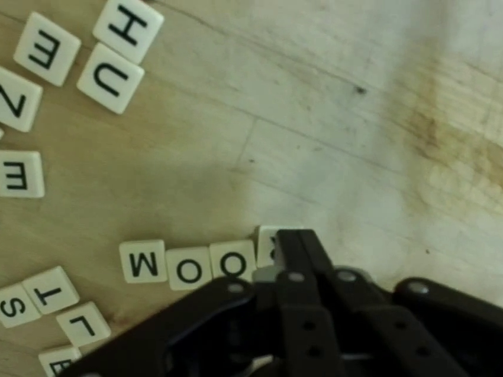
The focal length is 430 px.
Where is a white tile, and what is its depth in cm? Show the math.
Position in the image: (110, 77)
Edge pixels: (86, 64), (133, 93)
Apparent span = √((133 - 86)² + (93 - 64)²) = 55 px
True span ≈ 1.9 cm
Distance = focal length · true span / apparent span = 430 · 1.9 / 55 = 14.9 cm
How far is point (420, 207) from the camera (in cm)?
17.4
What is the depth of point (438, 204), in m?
0.173
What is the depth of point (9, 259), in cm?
18.8
